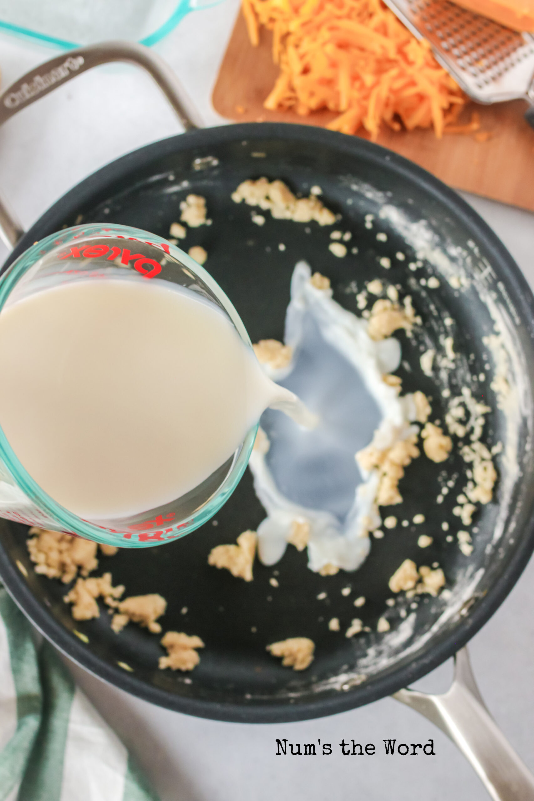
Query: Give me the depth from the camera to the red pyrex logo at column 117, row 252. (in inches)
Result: 12.7 in
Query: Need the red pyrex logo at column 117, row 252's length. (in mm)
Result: 45 mm
